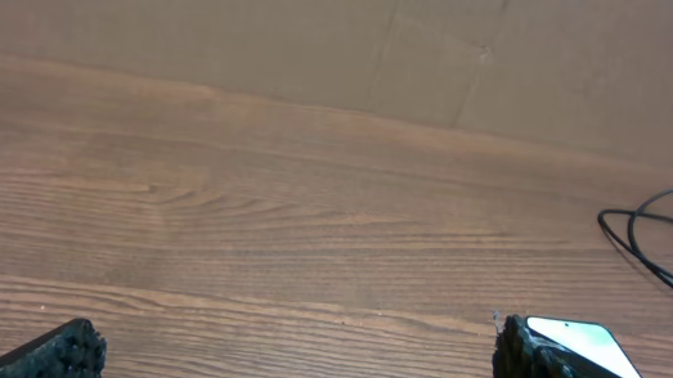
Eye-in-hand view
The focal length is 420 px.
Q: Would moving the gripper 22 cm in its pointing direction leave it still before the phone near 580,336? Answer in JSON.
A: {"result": false}
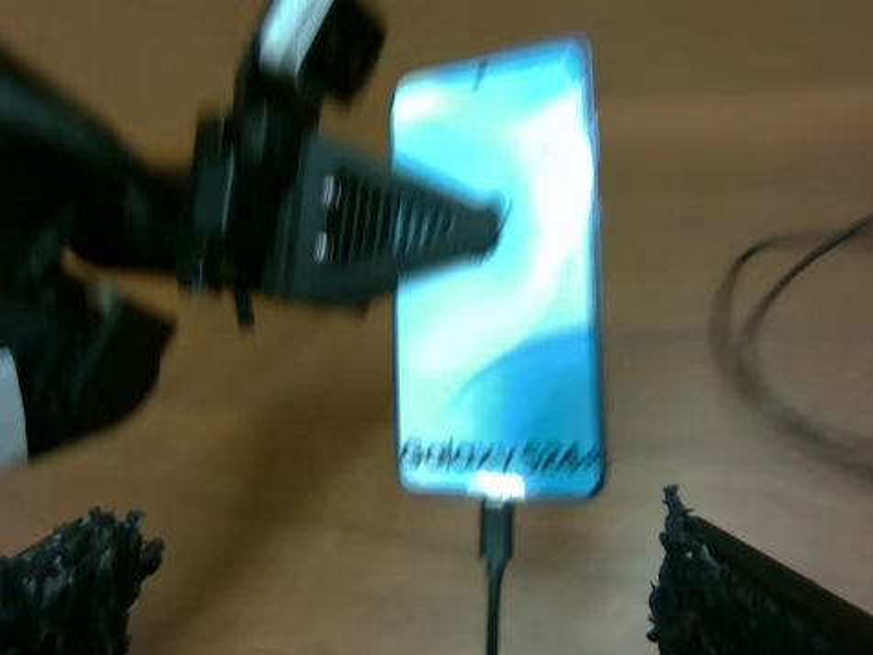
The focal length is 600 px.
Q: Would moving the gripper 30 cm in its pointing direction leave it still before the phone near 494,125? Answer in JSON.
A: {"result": false}
